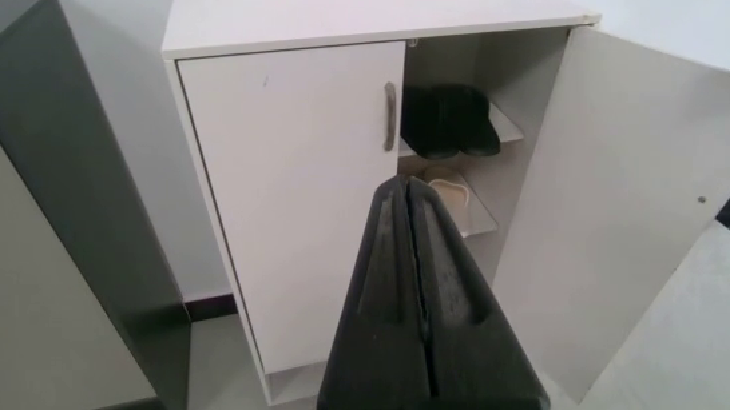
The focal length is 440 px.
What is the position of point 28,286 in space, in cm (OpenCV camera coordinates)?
(-39.1, 9.5, 50.8)

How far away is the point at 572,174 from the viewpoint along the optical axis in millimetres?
572

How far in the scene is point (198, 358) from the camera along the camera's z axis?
88.5 centimetres

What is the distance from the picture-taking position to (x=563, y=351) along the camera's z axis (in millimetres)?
695

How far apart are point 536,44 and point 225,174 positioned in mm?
429

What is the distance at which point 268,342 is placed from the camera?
2.260 ft

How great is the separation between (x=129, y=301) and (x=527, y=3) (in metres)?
0.660

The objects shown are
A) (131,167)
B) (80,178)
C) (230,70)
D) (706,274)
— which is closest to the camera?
(230,70)

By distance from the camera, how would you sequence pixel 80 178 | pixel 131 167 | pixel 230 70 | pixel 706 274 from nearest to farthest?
1. pixel 230 70
2. pixel 80 178
3. pixel 131 167
4. pixel 706 274

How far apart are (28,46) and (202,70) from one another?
21.5 centimetres

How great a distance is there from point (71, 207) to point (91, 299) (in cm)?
12.2

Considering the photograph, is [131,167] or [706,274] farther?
[706,274]

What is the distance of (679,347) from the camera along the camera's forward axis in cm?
95.8

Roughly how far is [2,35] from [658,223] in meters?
0.712

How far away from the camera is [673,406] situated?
2.837 ft

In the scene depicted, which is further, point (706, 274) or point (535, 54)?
point (706, 274)

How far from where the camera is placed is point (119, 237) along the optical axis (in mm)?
633

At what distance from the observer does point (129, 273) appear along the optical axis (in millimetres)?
652

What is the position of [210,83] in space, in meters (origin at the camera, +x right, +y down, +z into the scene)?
(-0.145, -0.114, 0.412)

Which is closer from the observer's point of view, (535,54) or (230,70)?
(230,70)

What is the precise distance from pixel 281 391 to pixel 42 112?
0.612 m

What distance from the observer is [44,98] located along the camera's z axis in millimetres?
479

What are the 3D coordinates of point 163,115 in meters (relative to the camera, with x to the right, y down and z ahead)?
(-0.307, -0.137, 0.670)
